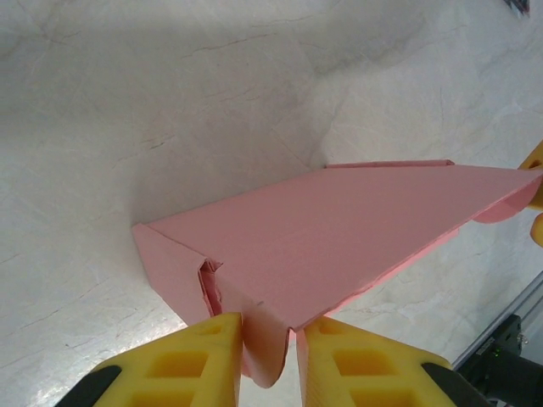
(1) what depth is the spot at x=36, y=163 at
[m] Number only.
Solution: 0.160
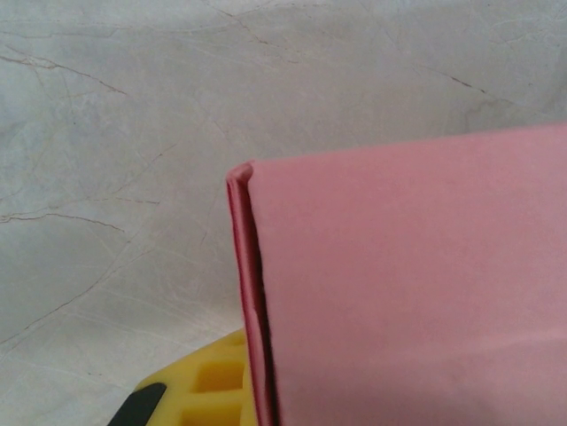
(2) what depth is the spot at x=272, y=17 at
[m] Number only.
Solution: 0.150
